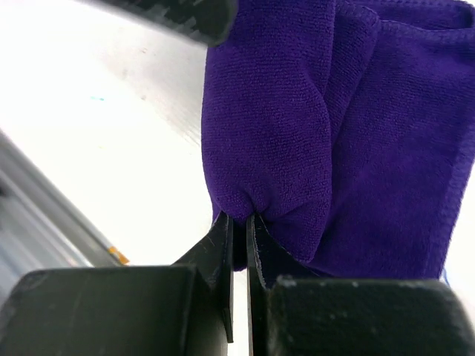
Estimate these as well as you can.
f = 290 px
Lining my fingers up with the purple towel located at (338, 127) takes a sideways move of 5.0 centimeters right.
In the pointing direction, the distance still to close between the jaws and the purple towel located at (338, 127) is 3.5 centimeters.
